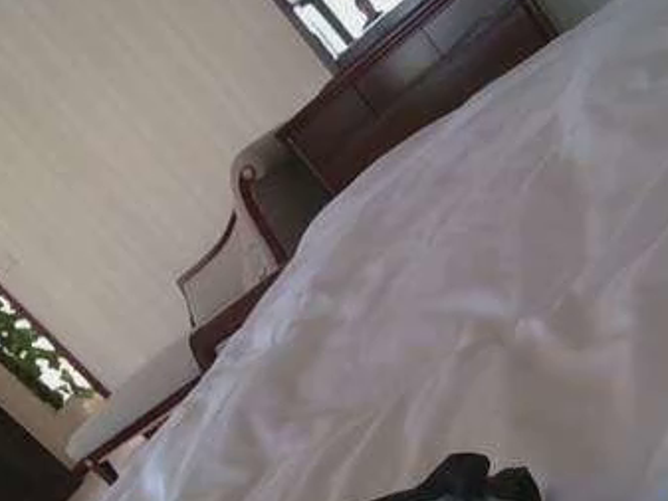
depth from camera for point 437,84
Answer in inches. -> I'd estimate 124.0 in.
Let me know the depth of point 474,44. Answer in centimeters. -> Looks like 306.0 cm.
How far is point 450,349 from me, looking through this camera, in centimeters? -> That's 52.5 cm.
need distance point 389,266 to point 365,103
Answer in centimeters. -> I get 250.4 cm.
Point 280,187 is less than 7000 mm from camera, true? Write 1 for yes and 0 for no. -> 1
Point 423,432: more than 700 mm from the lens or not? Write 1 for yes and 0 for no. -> 0
